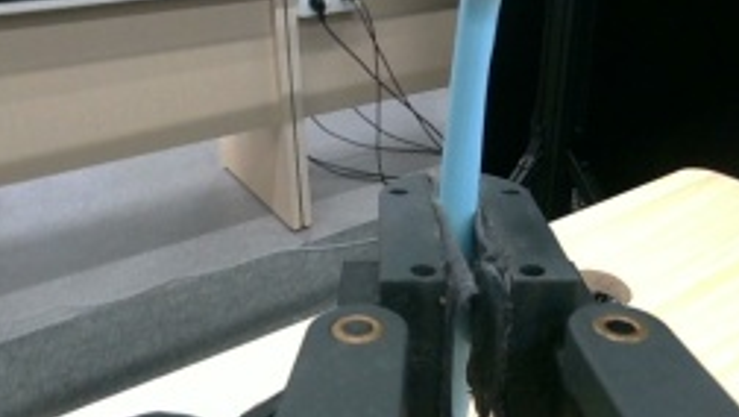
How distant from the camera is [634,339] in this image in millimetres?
70

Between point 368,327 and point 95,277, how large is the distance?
6.546 ft

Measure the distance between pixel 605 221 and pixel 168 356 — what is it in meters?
1.300

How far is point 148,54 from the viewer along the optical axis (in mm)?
1549

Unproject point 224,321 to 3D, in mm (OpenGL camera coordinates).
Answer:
(-374, -291, -1683)

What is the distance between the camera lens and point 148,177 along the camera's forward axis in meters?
2.482

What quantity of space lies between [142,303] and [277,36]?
808mm

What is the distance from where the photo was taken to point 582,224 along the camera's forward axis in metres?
0.524

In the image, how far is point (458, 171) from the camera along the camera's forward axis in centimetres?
9.7

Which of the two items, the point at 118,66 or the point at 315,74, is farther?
the point at 315,74

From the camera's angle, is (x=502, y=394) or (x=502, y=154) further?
(x=502, y=154)

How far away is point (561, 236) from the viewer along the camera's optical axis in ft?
1.661

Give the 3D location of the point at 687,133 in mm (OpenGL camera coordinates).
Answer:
(633, 149, -1229)

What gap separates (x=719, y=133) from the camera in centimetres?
116.3

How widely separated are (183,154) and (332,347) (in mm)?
2704

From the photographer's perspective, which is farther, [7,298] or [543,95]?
[7,298]

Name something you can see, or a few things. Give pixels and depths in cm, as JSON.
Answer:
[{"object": "toothbrush", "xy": [467, 124], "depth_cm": 9.5}]

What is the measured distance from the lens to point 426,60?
189.6 cm
